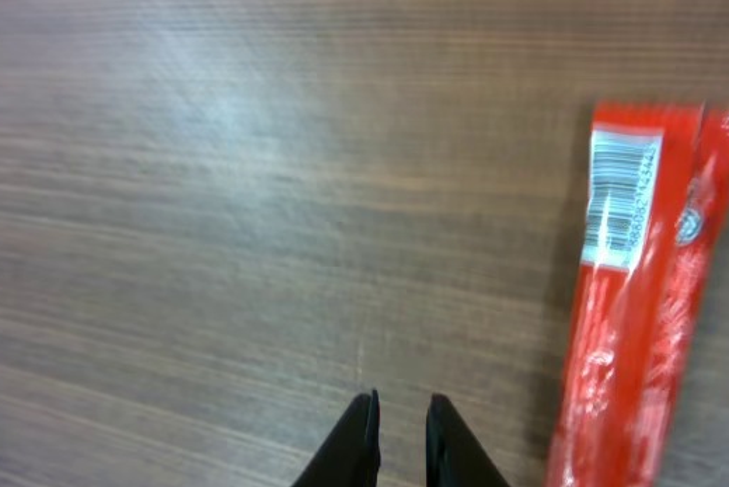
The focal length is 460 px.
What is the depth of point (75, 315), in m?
0.172
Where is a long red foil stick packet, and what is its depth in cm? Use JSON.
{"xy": [645, 174], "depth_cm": 10.2}
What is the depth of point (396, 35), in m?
0.129
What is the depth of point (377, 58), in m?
0.131
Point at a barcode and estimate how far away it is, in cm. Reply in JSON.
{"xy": [623, 152], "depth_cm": 10.4}
